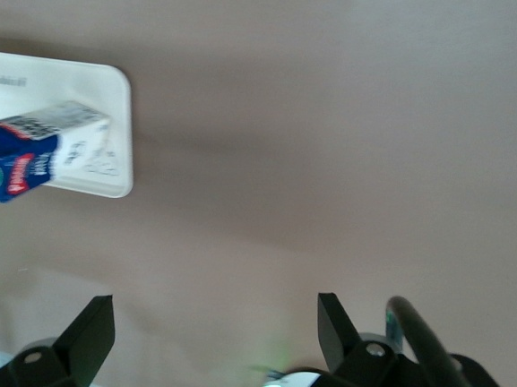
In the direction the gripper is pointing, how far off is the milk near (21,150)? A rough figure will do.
9 inches.

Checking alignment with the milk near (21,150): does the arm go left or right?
Left.

